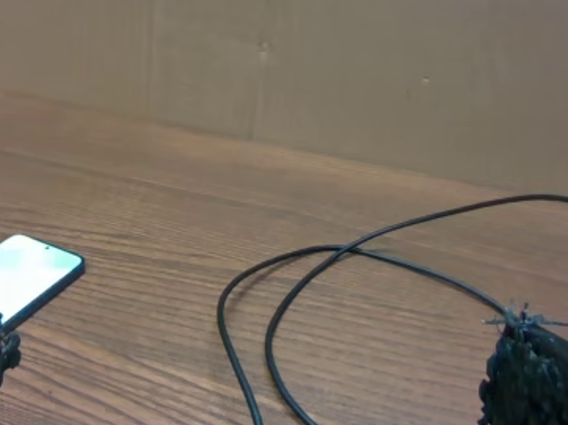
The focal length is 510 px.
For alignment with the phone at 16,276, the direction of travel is left.
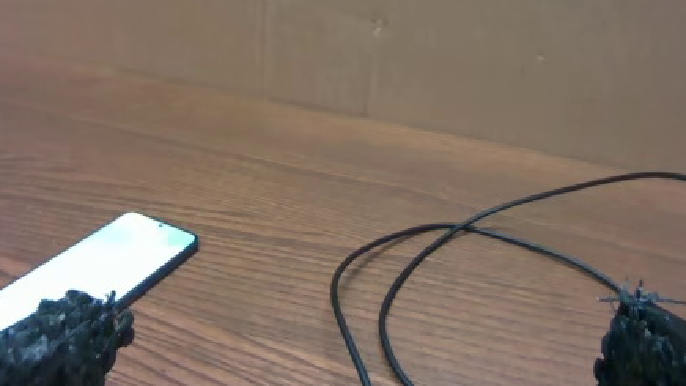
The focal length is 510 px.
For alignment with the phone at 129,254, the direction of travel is left.
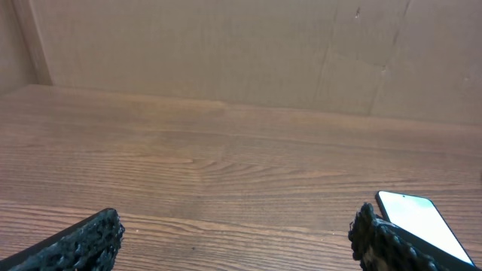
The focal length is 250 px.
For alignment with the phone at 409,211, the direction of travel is right.
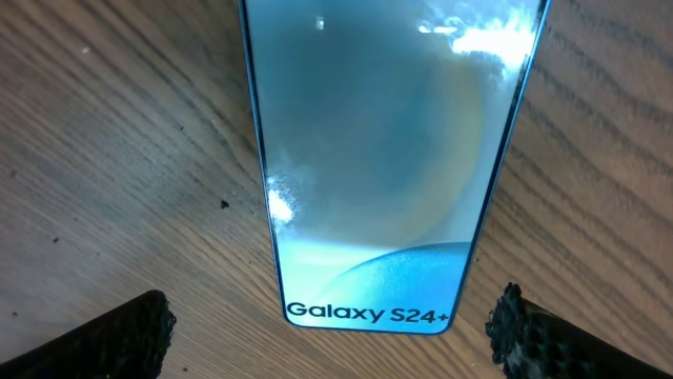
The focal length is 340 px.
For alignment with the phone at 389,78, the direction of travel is right.
